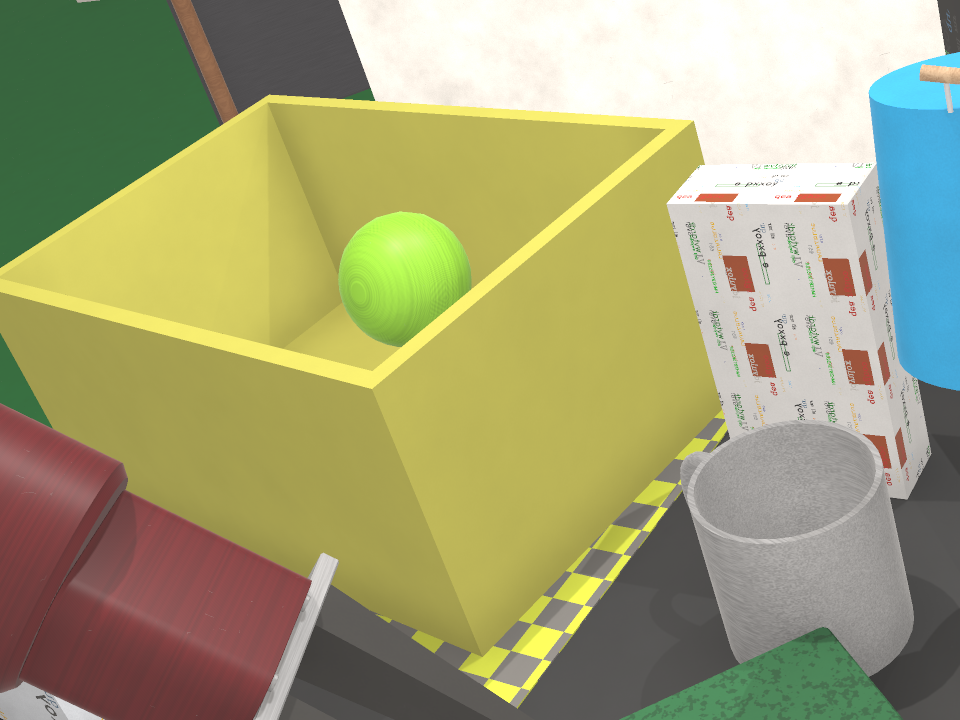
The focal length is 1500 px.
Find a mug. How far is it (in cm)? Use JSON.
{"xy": [810, 568], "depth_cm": 64.3}
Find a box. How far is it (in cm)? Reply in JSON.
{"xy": [800, 303], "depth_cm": 73.1}
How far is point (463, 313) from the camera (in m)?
0.717
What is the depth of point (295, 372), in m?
0.723
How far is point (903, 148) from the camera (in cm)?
55.4
